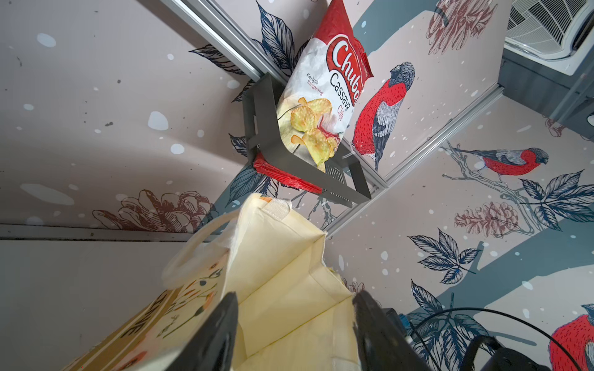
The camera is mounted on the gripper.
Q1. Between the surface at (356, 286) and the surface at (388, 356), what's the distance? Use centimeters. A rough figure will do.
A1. 100 centimeters

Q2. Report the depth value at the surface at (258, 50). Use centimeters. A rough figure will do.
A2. 30 centimeters

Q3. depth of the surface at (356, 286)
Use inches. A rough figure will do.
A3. 37 inches

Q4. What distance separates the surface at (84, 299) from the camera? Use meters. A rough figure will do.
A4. 0.33 meters

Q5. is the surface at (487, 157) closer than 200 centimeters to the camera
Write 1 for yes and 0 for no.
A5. 1

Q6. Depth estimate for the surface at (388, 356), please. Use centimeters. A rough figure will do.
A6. 6 centimeters

